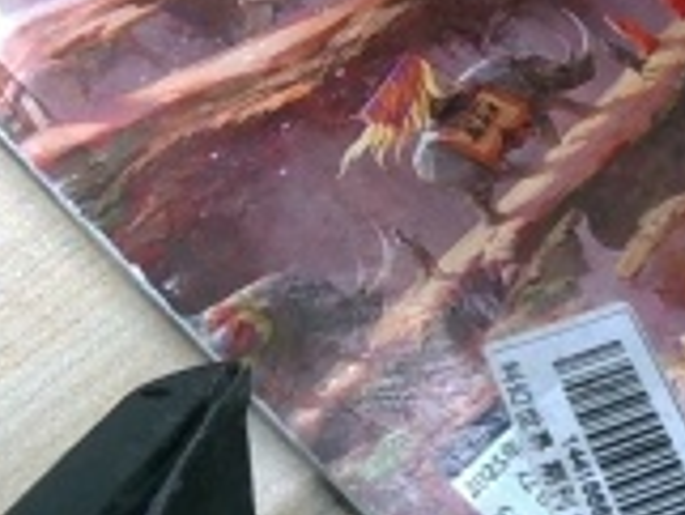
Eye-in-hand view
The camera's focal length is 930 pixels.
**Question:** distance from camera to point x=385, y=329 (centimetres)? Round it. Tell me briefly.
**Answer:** Roughly 12 cm from the viewpoint.

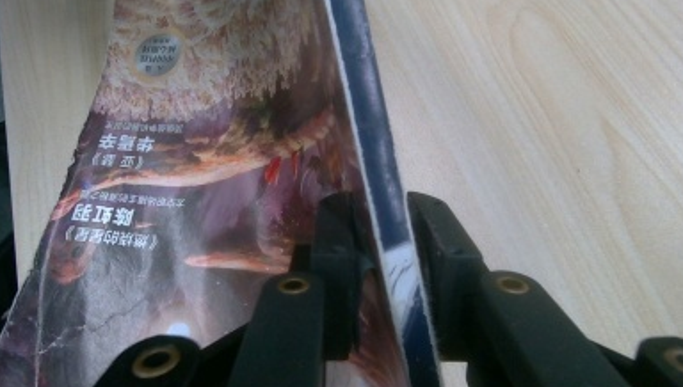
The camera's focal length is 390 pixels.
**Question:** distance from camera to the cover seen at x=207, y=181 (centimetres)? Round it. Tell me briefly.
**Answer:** Roughly 17 cm from the viewpoint.

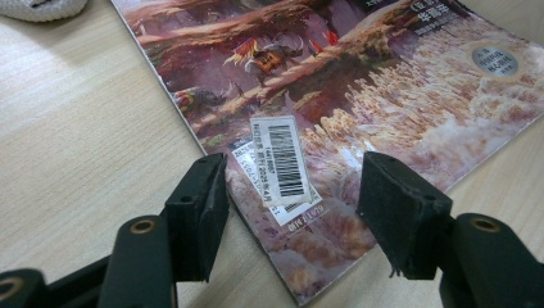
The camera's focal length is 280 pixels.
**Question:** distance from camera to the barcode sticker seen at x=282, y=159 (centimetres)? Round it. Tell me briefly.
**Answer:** Roughly 11 cm from the viewpoint.

